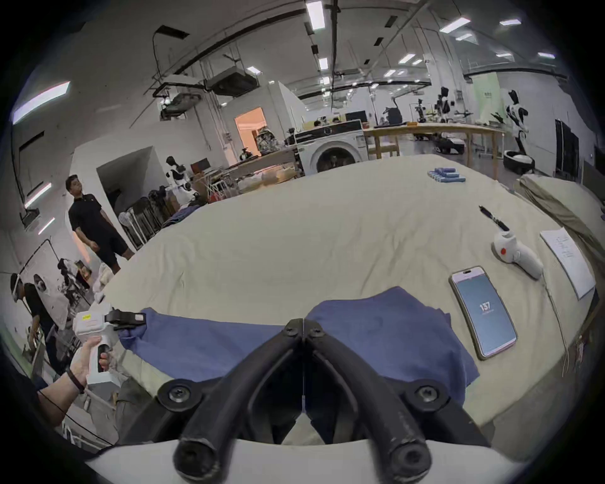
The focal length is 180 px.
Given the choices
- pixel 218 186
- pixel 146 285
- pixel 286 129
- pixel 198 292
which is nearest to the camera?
pixel 198 292

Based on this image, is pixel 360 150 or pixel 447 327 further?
pixel 360 150

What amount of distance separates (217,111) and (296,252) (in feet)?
24.259

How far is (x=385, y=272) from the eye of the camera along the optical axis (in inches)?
11.88

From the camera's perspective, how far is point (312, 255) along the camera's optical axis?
408mm

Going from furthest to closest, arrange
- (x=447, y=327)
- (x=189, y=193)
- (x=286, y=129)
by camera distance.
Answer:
1. (x=286, y=129)
2. (x=189, y=193)
3. (x=447, y=327)

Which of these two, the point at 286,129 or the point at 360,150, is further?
the point at 286,129

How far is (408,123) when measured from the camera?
1.233 m

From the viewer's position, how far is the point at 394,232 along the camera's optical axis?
1.256ft

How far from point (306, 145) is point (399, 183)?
1.096 meters

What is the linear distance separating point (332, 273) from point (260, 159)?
5.292 feet

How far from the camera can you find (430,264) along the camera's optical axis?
0.274 meters

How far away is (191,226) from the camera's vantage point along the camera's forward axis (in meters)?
0.903

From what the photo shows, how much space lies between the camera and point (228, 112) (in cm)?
526.1

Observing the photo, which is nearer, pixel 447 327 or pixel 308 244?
pixel 447 327

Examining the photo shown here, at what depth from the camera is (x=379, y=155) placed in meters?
1.457

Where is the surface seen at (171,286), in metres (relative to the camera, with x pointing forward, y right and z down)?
(0.458, -0.414, 0.141)

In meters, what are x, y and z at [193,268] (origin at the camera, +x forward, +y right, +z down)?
(0.511, -0.356, 0.086)

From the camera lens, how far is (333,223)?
0.494 m

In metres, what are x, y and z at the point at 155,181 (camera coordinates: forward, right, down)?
(4.117, -4.544, -1.886)

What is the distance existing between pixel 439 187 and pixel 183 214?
59.77 inches

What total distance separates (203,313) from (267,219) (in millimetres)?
406

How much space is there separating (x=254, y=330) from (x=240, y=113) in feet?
24.346
